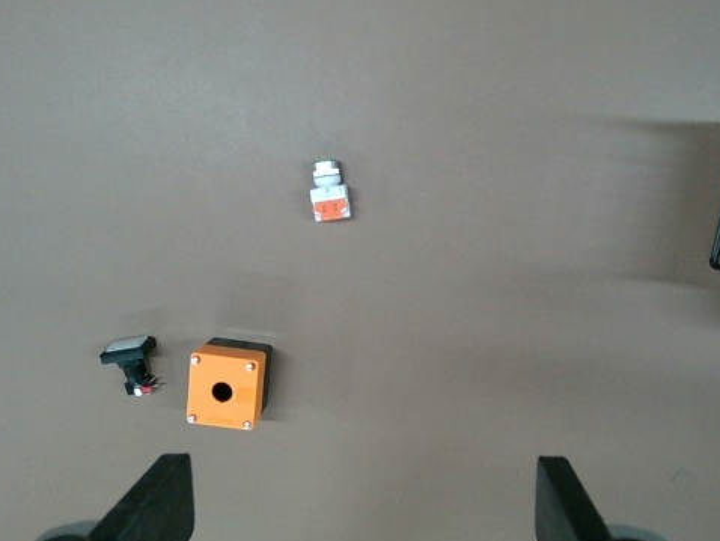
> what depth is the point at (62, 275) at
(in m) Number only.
0.680
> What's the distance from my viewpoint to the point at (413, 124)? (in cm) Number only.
62.2
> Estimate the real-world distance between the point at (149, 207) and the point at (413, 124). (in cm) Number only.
30.3
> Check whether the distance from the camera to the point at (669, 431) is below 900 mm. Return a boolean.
True
